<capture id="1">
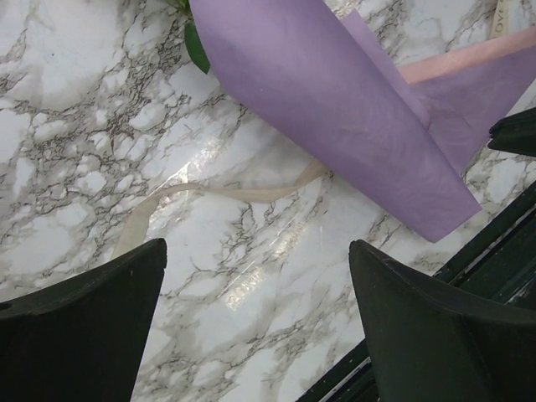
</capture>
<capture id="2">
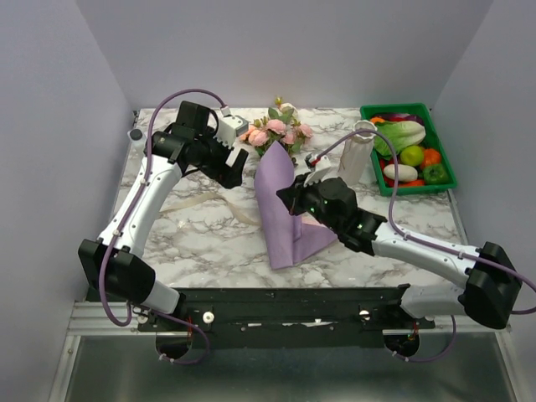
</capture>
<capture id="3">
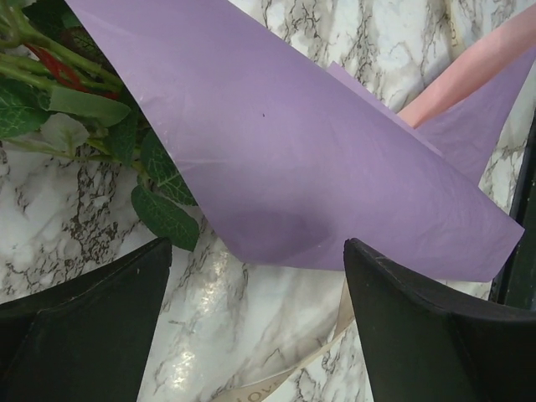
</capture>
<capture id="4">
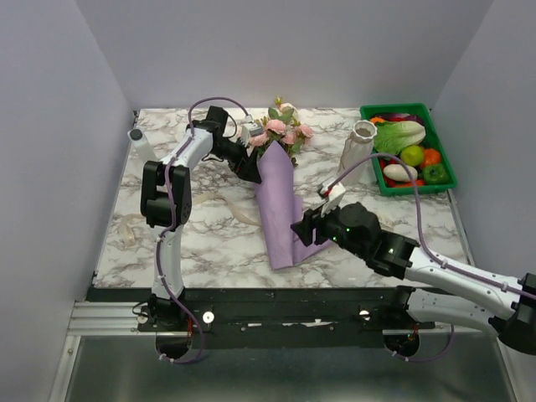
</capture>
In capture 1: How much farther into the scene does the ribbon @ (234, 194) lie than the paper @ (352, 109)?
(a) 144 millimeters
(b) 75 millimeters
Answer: (b) 75 millimeters
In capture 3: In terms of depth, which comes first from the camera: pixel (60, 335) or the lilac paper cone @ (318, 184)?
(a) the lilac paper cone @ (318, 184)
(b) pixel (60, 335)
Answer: (b) pixel (60, 335)
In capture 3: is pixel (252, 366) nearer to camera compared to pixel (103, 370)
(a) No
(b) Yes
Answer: (a) No
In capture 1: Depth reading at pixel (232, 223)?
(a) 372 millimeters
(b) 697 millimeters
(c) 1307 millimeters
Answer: (a) 372 millimeters
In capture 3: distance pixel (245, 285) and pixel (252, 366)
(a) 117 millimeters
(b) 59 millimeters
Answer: (b) 59 millimeters
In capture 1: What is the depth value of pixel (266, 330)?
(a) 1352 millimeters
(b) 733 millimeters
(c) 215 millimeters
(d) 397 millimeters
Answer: (d) 397 millimeters
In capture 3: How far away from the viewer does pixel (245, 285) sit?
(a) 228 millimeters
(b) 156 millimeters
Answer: (a) 228 millimeters
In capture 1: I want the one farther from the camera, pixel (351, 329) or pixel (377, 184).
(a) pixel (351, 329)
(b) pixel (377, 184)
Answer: (a) pixel (351, 329)
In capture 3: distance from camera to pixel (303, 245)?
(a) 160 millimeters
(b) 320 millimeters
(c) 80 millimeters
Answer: (a) 160 millimeters
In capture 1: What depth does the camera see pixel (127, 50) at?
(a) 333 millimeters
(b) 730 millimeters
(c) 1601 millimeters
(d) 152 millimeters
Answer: (a) 333 millimeters
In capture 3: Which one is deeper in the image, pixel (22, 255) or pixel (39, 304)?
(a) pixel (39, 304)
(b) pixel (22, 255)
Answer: (b) pixel (22, 255)
